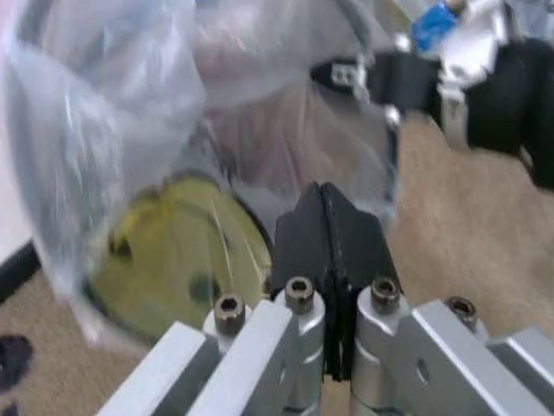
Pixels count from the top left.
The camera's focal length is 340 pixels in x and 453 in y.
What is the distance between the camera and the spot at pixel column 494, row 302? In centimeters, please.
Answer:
57.8 centimeters
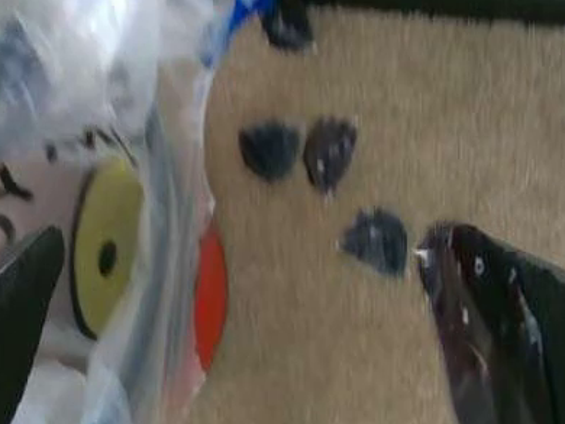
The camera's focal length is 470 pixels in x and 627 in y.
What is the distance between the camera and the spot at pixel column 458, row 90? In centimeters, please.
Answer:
48.6 centimeters
